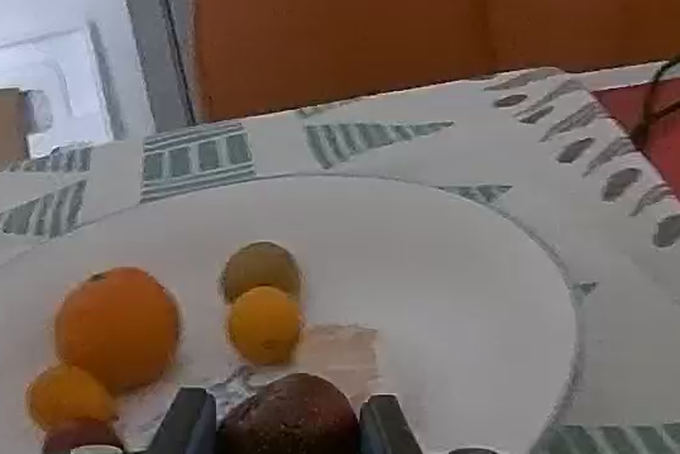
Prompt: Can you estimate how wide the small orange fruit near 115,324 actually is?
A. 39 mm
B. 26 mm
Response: A. 39 mm

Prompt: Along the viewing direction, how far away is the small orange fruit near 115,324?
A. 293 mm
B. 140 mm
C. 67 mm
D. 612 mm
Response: A. 293 mm

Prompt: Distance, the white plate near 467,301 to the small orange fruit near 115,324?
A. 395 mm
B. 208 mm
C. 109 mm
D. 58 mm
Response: C. 109 mm

